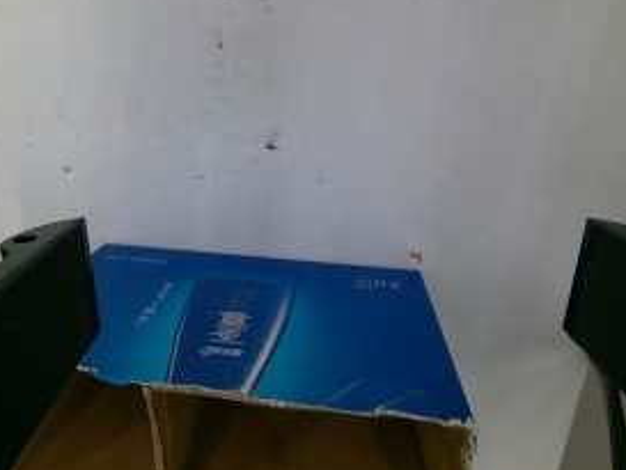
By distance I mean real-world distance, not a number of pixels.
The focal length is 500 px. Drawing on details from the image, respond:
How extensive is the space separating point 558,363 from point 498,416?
0.066 m

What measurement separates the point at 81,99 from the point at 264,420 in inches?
10.27

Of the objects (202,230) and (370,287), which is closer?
(370,287)

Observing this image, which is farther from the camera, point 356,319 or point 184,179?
point 184,179

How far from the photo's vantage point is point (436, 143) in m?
0.345

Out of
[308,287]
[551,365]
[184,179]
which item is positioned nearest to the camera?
[308,287]

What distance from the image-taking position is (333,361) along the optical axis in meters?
0.257

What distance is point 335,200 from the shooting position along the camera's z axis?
1.182ft

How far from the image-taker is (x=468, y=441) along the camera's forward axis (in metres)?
0.232

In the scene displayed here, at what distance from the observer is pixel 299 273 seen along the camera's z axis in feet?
1.166

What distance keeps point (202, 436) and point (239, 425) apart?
0.026 metres

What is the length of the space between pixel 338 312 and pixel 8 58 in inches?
11.26

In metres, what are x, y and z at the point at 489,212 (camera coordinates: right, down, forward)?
(0.125, -0.016, 0.361)

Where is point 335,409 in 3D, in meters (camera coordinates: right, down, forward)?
(0.010, 0.078, 0.224)

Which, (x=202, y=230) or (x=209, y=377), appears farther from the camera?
(x=202, y=230)

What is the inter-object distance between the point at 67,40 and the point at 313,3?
168 mm

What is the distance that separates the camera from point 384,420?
361 mm

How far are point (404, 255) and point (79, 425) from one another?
0.258 meters

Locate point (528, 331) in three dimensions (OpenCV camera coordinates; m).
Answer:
(0.166, 0.074, 0.394)

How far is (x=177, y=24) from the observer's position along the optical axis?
322 millimetres

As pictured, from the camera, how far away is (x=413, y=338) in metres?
0.288

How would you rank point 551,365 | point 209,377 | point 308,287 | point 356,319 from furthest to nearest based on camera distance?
point 551,365
point 308,287
point 356,319
point 209,377

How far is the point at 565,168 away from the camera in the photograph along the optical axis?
34.9cm
